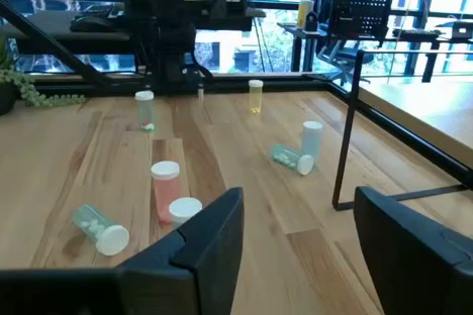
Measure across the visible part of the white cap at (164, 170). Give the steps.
Actual span ≈ 2.7 cm
Edges: (151, 170), (179, 170)
Apparent span = 179 − 151 = 28 px
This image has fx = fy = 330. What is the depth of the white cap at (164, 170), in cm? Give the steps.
Distance = focal length × actual span / apparent span = 330 × 2.7 / 28 = 31.8 cm
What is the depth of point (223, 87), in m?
0.739
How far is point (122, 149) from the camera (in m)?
0.467
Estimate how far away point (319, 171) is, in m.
0.455
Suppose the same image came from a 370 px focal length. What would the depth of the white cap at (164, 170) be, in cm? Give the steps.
Distance = focal length × actual span / apparent span = 370 × 2.7 / 28 = 35.7 cm
